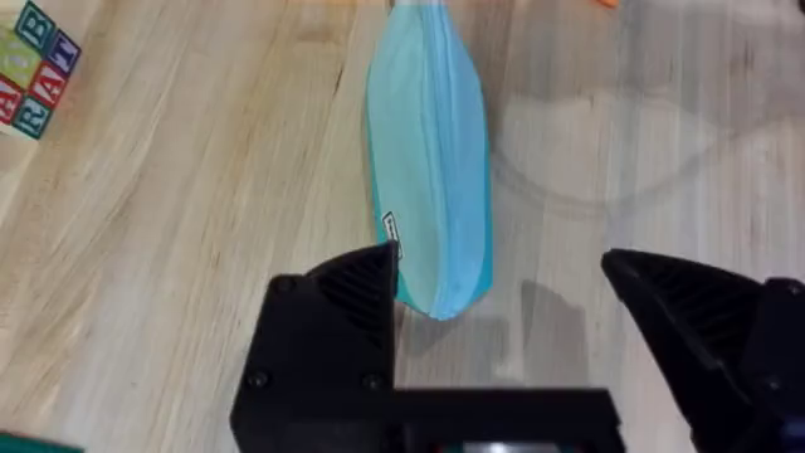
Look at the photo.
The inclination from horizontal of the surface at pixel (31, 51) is 89 degrees.
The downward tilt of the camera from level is 69 degrees.
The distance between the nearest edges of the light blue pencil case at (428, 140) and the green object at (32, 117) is 10.2 inches.
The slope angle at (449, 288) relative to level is 66 degrees.
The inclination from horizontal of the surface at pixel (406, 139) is 56 degrees.
